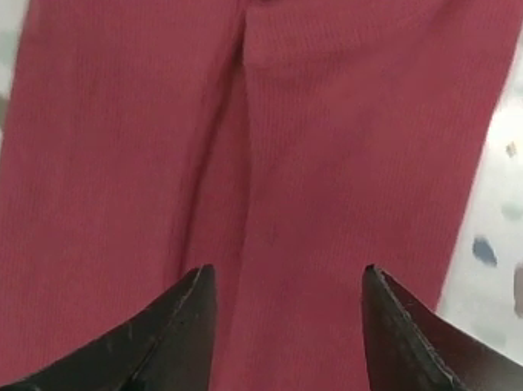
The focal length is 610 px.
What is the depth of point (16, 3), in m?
0.231
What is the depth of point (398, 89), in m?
0.208
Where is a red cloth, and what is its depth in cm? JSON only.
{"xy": [269, 39], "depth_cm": 20.4}
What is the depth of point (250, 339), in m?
0.230
